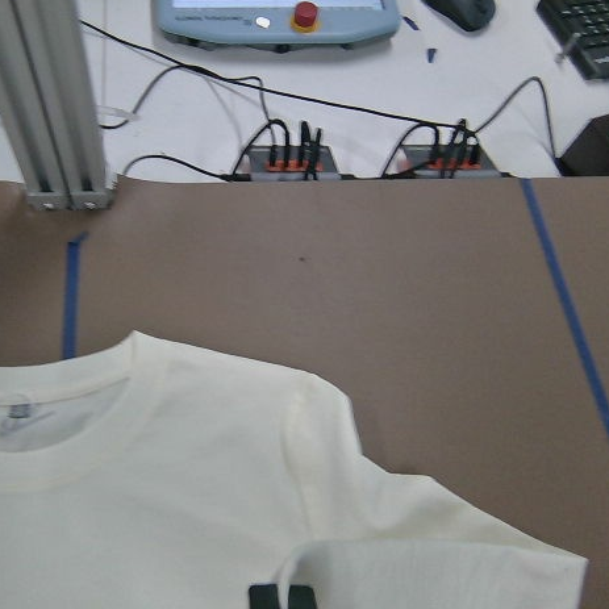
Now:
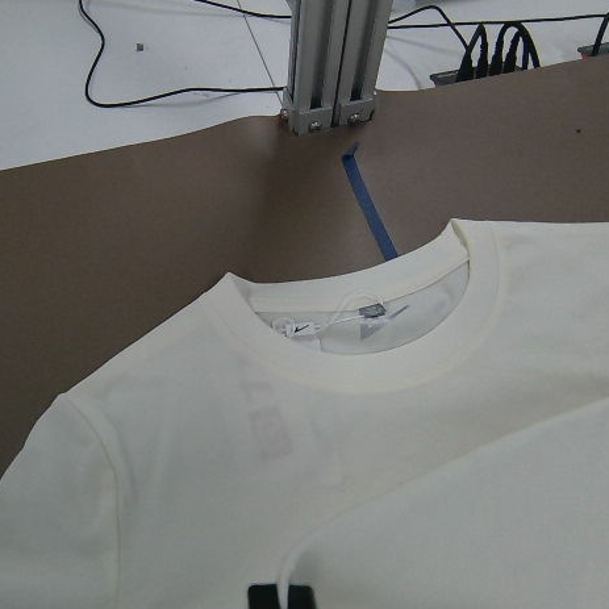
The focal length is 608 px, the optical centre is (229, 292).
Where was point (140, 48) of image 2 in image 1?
out of view
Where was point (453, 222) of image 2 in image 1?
[133, 335]
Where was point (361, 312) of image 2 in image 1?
[10, 409]
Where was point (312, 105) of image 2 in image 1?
[42, 189]
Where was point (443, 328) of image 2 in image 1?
[76, 439]
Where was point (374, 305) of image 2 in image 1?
[23, 405]
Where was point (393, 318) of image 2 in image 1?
[36, 422]
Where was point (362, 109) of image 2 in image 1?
[97, 199]
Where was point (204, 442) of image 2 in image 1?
out of view
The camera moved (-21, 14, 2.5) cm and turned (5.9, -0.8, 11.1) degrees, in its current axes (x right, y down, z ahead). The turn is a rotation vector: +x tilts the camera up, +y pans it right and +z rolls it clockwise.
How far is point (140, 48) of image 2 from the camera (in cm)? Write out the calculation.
Match in image 1: out of view, so can't triangulate
Estimated depth: about 72.0 cm
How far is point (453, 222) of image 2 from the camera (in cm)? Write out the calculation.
Match in image 1: (133, 335)
Lens distortion: small
With the camera's turn undone = (133, 335) rotated by (-5.9, 0.8, -11.1) degrees = (157, 415)
Parallax in x = 157 - 453 = -296 px
Pixels from centre = 157 - 229 = -72 px
Depth = (focal length * move right - pixels from centre * move ahead) / parallax = (608 * (-21) - (-72) * 2.5) / (-296) = (-12768 - (-180)) / (-296) = -12588 / (-296) = 42.5 cm
